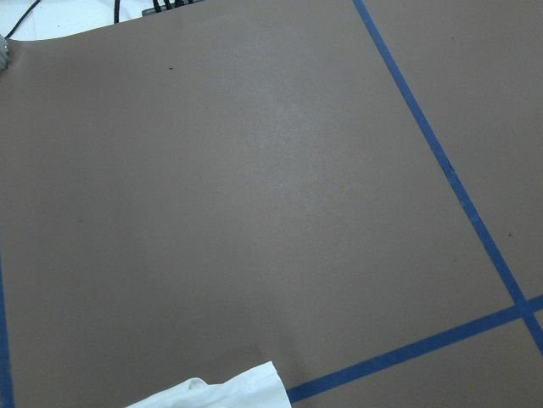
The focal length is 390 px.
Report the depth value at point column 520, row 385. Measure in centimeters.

28.7 centimeters

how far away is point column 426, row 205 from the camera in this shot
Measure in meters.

0.342 meters

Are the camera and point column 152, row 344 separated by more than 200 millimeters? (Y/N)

Y

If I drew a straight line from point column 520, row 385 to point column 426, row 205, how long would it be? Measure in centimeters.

15.1 centimeters

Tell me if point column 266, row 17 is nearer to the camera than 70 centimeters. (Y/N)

Y

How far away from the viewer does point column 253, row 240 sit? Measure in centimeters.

33.2 centimeters

